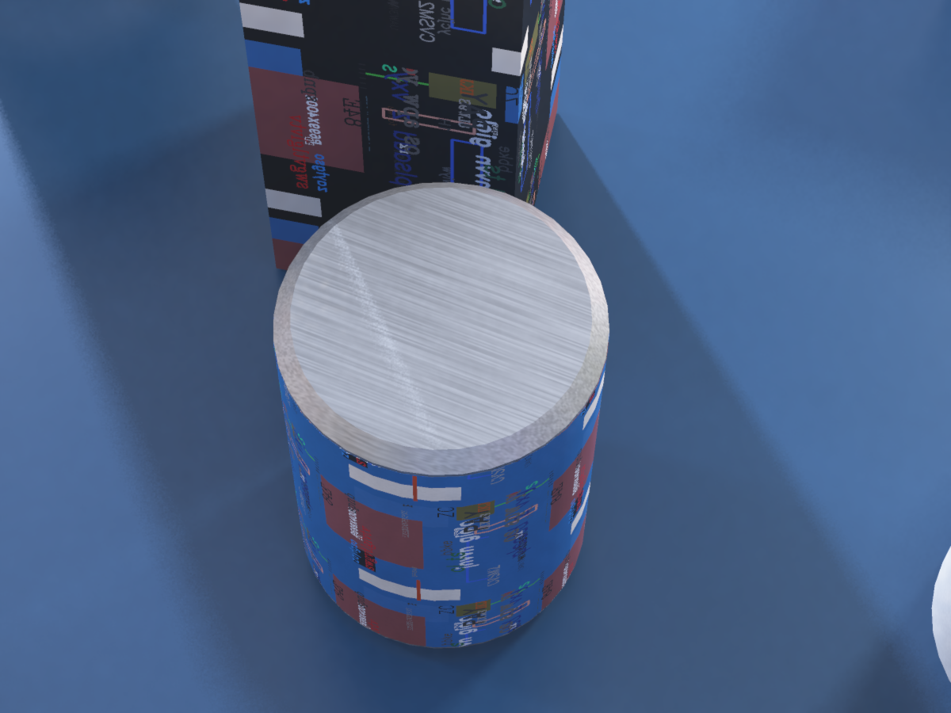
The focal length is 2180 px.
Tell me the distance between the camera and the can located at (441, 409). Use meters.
0.464 meters

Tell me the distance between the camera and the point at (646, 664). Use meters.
0.554 meters

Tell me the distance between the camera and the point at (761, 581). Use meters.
0.565 meters

